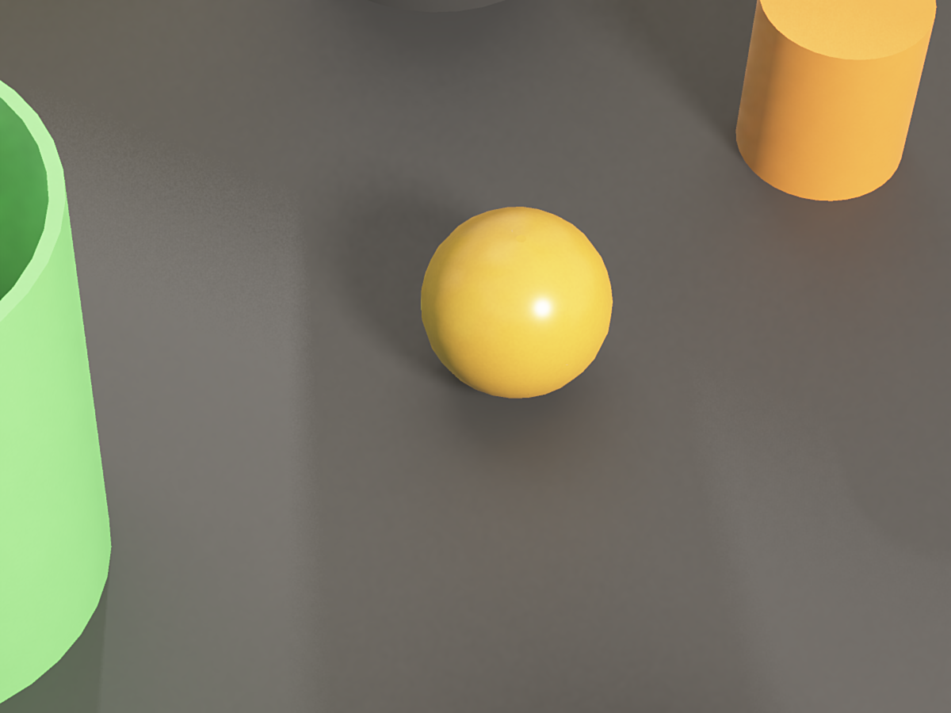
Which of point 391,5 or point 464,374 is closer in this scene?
point 464,374

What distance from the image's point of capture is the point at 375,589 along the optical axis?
0.55 meters

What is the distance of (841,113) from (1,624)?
231 mm

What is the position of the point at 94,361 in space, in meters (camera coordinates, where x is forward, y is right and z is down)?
(0.584, -0.087, 0.001)

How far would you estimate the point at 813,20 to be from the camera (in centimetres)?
59.4

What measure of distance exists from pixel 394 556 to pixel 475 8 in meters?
0.17

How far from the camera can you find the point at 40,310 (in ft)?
1.51

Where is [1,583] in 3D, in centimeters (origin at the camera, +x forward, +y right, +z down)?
(49.8, -9.2, 4.4)

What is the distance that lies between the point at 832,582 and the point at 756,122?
125mm

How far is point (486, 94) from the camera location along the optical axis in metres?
0.64

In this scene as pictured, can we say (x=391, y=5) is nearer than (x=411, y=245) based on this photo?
No

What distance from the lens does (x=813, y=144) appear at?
0.61m

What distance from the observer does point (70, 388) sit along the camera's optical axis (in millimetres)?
488

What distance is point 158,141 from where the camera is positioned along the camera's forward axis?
628 mm

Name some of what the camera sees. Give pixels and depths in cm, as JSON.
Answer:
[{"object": "cylinder", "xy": [831, 93], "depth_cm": 59.5}]

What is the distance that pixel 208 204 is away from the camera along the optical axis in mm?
615

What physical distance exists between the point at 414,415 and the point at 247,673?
3.02 inches

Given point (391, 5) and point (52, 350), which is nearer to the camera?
point (52, 350)
